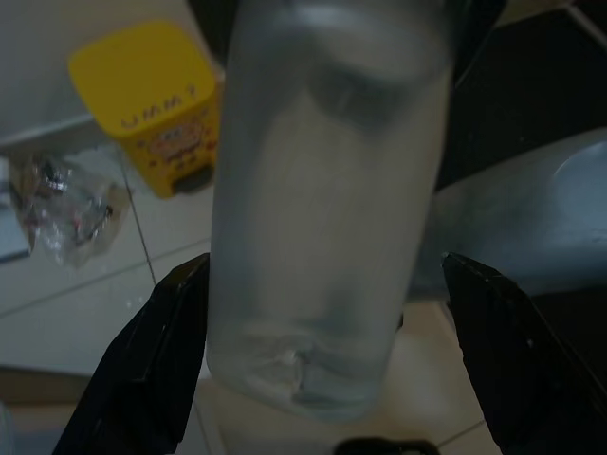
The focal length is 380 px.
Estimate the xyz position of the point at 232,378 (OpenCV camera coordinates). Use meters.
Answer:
(-0.020, 0.042, 0.105)

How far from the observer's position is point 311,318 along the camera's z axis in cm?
9.4

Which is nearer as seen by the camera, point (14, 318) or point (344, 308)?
point (344, 308)

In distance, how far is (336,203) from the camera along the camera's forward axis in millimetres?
83

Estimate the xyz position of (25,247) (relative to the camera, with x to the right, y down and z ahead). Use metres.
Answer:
(-0.614, 0.043, 0.821)

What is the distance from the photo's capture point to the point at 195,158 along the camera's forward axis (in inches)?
32.73

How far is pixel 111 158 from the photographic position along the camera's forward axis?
0.916m

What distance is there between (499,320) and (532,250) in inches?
6.59

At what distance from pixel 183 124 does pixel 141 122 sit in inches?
3.04

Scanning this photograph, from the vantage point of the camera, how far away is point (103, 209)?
82.8cm

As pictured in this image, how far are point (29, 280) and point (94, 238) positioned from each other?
16.0cm

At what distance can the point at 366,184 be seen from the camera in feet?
0.267

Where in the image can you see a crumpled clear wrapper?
(57, 203)

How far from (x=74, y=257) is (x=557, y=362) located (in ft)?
3.062

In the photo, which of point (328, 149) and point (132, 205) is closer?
point (328, 149)

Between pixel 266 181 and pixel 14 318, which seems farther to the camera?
pixel 14 318

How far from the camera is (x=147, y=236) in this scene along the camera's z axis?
0.852 m

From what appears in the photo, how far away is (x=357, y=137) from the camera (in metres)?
0.077
